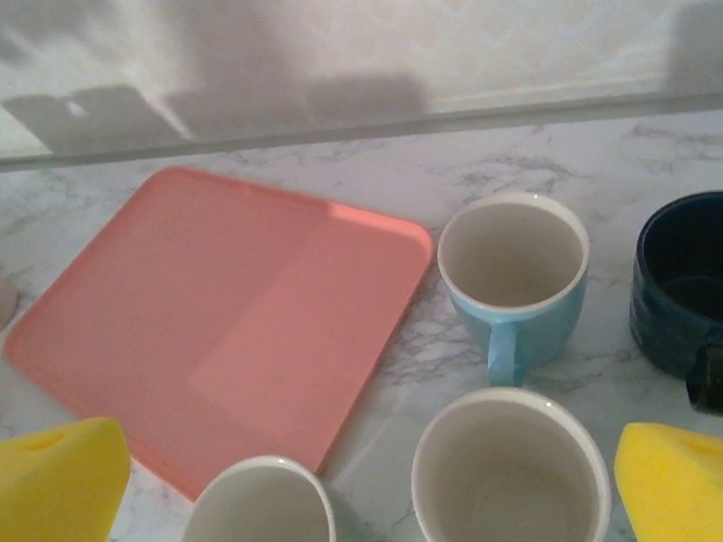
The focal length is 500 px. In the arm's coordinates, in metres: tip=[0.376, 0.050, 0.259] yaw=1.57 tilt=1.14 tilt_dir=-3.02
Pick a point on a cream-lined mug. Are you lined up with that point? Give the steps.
Cream-lined mug: pixel (511, 478)
Where the gripper would land if lowered straight down: below the picture
Gap right in the picture ≈ 0.020 m
Gap up in the picture ≈ 0.054 m
Picture right, in the arm's axes = (cos(yaw), sin(yaw)) = (cos(1.57), sin(1.57)) = (0.001, 1.000)
Picture up, in the arm's axes = (-sin(yaw), cos(yaw)) = (-1.000, 0.001)
Move = gap right × picture right + gap up × picture up = 0.020 × (0.001, 1.000) + 0.054 × (-1.000, 0.001) = (-0.054, 0.020) m
Target = tip + move = (0.376, 0.050) + (-0.054, 0.020) = (0.322, 0.070) m
Length of the move = √((-0.054)² + 0.020²) = 0.058 m
Lined up (within 0.02 m)? 0.058 ≥ 0.02, so no
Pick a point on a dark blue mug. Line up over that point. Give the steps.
Dark blue mug: pixel (704, 282)
Where the gripper would land if lowered straight down: below the picture
Gap right in the picture ≈ 0.165 m
Gap up in the picture ≈ 0.164 m
Picture right, in the arm's axes = (cos(yaw), sin(yaw)) = (cos(1.57), sin(1.57)) = (0.001, 1.000)
Picture up, in the arm's axes = (-sin(yaw), cos(yaw)) = (-1.000, 0.001)
Move = gap right × picture right + gap up × picture up = 0.165 × (0.001, 1.000) + 0.164 × (-1.000, 0.001) = (-0.164, 0.165) m
Target = tip + move = (0.376, 0.050) + (-0.164, 0.165) = (0.212, 0.215) m
Length of the move = √((-0.164)² + 0.165²) = 0.233 m
Lined up to begin with (within 0.02 m)? 0.233 ≥ 0.02, so no
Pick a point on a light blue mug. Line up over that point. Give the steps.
Light blue mug: pixel (515, 278)
Where the gripper would land if lowered straight down: below the picture
Gap right in the picture ≈ 0.045 m
Gap up in the picture ≈ 0.167 m
Picture right, in the arm's axes = (cos(yaw), sin(yaw)) = (cos(1.57), sin(1.57)) = (0.001, 1.000)
Picture up, in the arm's axes = (-sin(yaw), cos(yaw)) = (-1.000, 0.001)
Move = gap right × picture right + gap up × picture up = 0.045 × (0.001, 1.000) + 0.167 × (-1.000, 0.001) = (-0.167, 0.045) m
Target = tip + move = (0.376, 0.050) + (-0.167, 0.045) = (0.209, 0.095) m
Length of the move = √((-0.167)² + 0.045²) = 0.173 m
Lined up to begin with (within 0.02 m)? 0.173 ≥ 0.02, so no
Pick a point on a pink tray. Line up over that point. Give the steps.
Pink tray: pixel (218, 326)
Where the gripper would land if lowered straight down: below the picture
Gap right in the picture ≈ -0.209 m
Gap up in the picture ≈ 0.200 m
Picture right, in the arm's axes = (cos(yaw), sin(yaw)) = (cos(1.57), sin(1.57)) = (0.001, 1.000)
Picture up, in the arm's axes = (-sin(yaw), cos(yaw)) = (-1.000, 0.001)
Move = gap right × picture right + gap up × picture up = -0.209 × (0.001, 1.000) + 0.200 × (-1.000, 0.001) = (-0.200, -0.209) m
Target = tip + move = (0.376, 0.050) + (-0.200, -0.209) = (0.176, -0.159) m
Length of the move = √((-0.200)² + (-0.209)²) = 0.289 m
Lined up to begin with (within 0.02 m)? 0.289 ≥ 0.02, so no
